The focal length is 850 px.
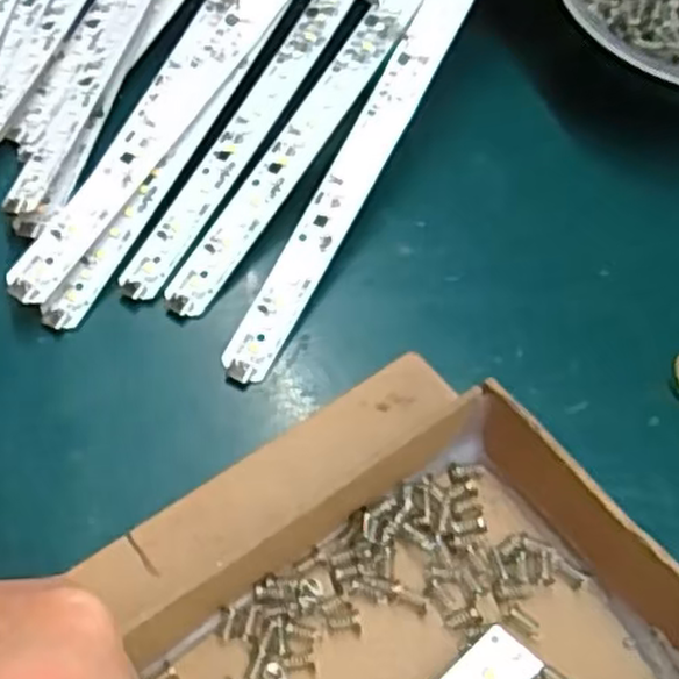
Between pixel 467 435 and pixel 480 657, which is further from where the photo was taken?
pixel 467 435

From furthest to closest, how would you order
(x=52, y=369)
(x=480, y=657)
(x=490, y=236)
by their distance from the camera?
(x=490, y=236), (x=52, y=369), (x=480, y=657)

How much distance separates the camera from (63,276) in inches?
12.14

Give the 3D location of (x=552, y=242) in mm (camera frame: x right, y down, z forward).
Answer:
(81, -36, 344)

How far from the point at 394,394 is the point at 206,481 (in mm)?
72

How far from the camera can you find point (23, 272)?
302 mm

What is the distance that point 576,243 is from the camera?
13.62 inches

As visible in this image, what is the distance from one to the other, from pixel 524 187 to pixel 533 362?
0.083 meters

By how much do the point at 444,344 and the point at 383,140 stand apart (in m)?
0.084

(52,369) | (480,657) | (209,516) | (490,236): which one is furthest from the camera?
(490,236)

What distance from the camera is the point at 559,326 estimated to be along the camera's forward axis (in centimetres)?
32.2

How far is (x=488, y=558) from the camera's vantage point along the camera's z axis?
26.5cm

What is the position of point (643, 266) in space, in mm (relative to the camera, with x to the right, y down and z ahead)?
(115, -27, 342)

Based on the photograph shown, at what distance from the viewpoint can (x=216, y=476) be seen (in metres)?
0.279

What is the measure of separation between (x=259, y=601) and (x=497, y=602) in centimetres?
7.2

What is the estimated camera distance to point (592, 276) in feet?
1.103

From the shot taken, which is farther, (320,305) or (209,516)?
(320,305)

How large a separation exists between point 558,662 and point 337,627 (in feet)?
0.214

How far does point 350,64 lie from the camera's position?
1.150ft

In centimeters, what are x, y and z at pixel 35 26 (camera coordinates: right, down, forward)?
(-13.4, -13.7, 37.6)

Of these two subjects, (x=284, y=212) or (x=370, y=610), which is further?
(x=284, y=212)

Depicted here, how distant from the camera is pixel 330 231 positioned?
0.322 m

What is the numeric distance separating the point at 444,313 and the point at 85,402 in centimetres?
13.5
